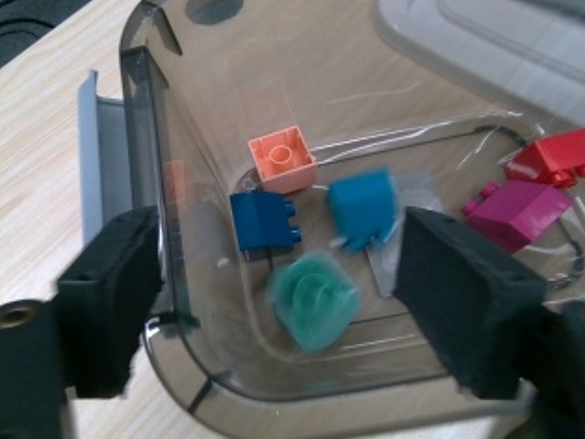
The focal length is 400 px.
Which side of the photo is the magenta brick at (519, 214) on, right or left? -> right
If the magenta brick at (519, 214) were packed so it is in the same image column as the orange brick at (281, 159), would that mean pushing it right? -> no
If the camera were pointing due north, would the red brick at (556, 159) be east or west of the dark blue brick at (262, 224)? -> east
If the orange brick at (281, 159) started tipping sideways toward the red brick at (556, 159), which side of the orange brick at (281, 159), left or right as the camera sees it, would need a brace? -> right
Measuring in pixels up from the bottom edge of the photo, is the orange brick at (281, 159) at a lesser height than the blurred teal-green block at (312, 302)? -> no
